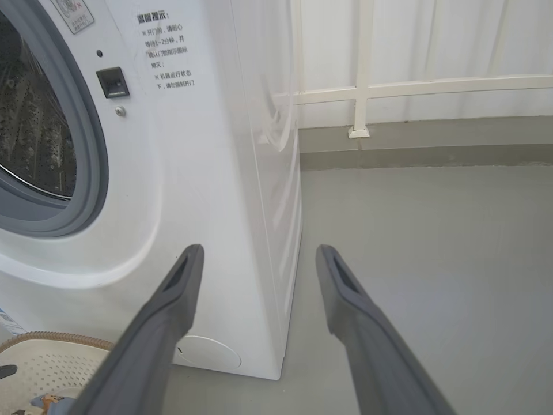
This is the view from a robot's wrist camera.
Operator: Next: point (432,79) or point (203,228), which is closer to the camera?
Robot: point (203,228)
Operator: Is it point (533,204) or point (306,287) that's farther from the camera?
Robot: point (533,204)
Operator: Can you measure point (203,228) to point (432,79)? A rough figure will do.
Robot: 923mm
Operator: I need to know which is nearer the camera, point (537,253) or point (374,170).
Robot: point (537,253)
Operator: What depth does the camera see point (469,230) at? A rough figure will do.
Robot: 663mm
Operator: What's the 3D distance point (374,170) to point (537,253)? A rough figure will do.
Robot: 451mm
